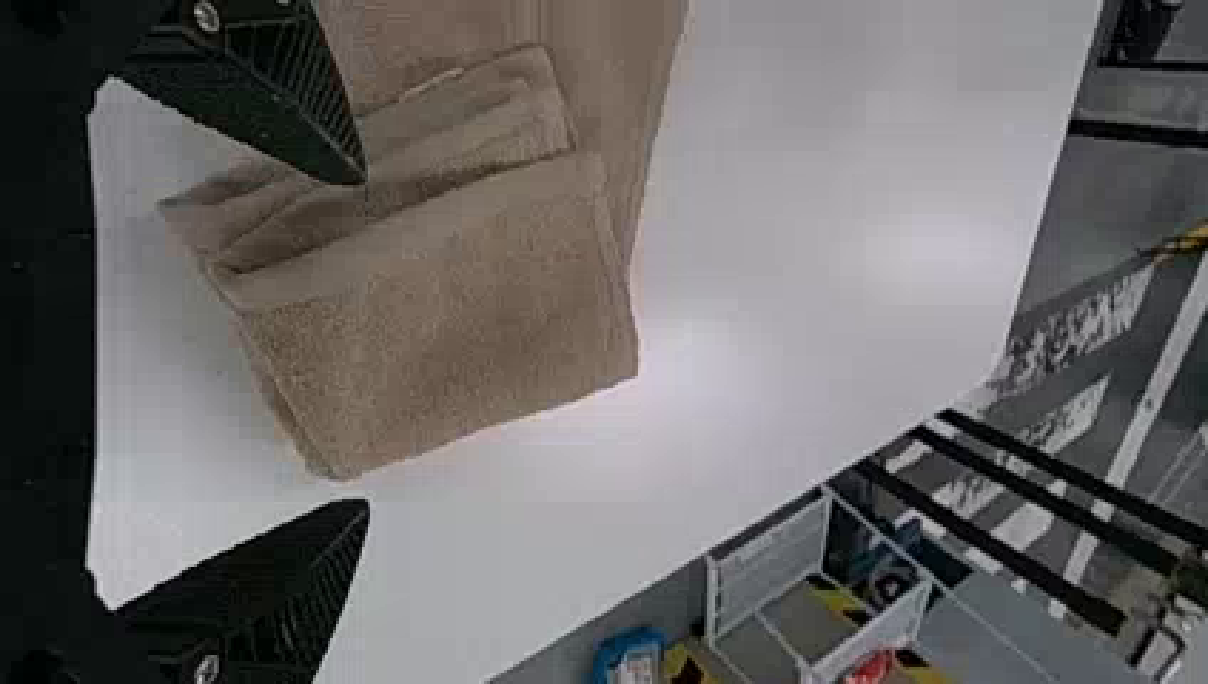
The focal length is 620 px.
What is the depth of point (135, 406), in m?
0.25
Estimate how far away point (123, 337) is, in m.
0.24
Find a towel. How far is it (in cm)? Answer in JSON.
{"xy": [420, 289], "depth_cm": 26.3}
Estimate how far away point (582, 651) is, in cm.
190.4
